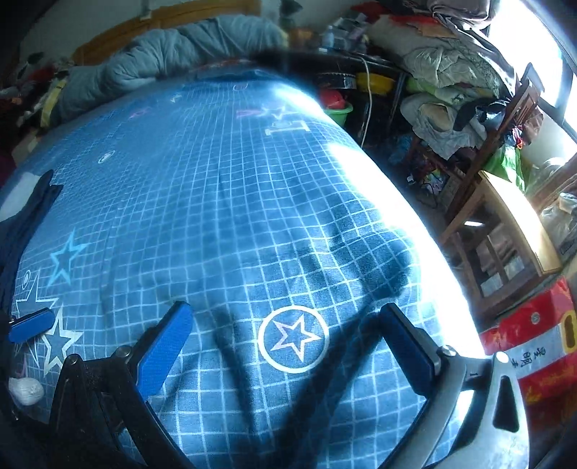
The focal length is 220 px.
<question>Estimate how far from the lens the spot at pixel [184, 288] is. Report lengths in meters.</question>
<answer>0.134 meters</answer>
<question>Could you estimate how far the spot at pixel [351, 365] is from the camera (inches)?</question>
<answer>4.0 inches</answer>
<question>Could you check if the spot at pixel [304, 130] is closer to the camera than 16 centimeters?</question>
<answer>No</answer>
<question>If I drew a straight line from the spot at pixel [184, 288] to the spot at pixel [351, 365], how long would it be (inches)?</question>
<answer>4.5 inches</answer>
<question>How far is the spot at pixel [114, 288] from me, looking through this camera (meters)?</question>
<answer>0.133 meters</answer>
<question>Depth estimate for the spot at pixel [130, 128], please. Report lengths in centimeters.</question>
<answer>34.6 centimeters</answer>
